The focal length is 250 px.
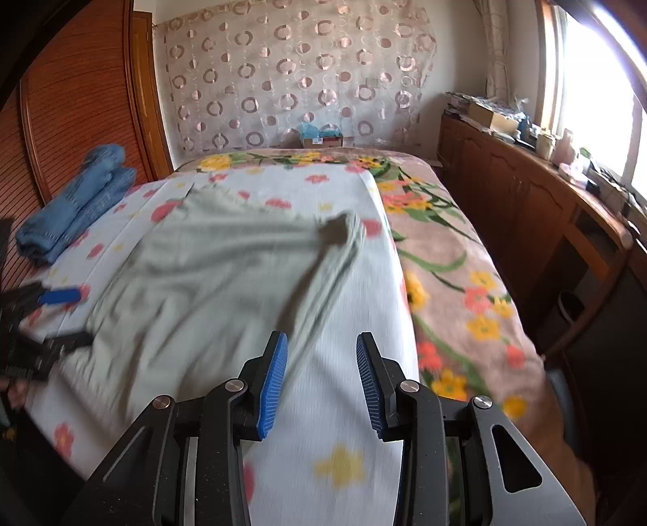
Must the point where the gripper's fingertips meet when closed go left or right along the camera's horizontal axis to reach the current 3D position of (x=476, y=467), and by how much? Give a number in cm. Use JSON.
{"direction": "right", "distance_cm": 4.2}

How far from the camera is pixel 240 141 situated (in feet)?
6.057

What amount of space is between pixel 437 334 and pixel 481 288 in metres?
0.184

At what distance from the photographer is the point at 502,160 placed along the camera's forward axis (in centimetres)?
103.5

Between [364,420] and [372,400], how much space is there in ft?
0.215

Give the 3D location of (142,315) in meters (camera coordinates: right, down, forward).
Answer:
(-0.153, 0.027, 0.182)

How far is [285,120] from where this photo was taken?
1724 millimetres

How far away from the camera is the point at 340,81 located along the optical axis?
1.489 meters

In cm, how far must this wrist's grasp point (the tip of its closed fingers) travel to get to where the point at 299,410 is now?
4.1

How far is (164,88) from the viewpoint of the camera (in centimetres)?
142.5

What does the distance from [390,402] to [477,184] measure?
67.27 inches

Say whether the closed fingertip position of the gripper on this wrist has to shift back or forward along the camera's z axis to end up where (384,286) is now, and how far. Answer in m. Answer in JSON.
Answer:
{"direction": "forward", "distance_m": 0.078}

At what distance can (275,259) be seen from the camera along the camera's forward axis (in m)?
0.229

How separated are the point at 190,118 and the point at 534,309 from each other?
2.749 meters

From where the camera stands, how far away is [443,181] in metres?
1.736

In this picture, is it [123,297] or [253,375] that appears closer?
[253,375]

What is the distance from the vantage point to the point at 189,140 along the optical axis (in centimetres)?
181.3

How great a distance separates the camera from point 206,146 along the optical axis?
1.861 metres

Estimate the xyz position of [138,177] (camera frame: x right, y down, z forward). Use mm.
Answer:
(-957, -556, 1016)

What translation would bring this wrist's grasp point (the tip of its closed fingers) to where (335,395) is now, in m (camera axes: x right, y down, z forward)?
(0.008, 0.031, 0.016)

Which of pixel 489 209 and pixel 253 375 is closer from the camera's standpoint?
pixel 253 375

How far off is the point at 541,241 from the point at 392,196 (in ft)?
2.500

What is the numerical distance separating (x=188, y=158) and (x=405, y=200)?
2.043 metres

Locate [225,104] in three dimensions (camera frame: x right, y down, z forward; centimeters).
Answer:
(-77.0, -144.4, 160.5)

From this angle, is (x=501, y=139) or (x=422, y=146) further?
(x=422, y=146)

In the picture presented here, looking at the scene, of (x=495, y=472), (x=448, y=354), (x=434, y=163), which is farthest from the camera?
(x=434, y=163)

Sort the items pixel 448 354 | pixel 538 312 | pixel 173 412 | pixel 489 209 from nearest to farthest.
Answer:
pixel 173 412 < pixel 448 354 < pixel 538 312 < pixel 489 209
